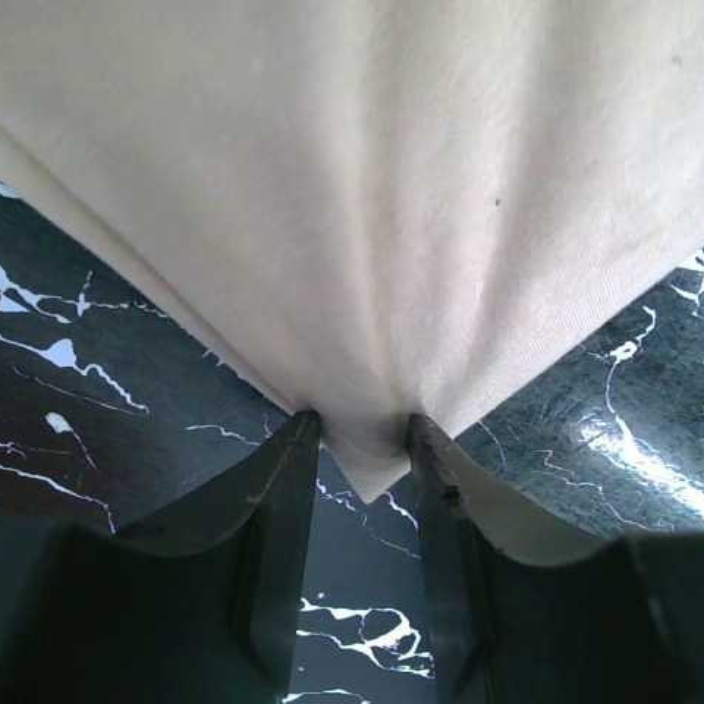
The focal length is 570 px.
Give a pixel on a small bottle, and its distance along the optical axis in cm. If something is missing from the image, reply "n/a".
n/a
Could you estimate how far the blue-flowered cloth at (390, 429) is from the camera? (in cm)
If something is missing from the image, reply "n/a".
n/a
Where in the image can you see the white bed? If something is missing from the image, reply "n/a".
n/a
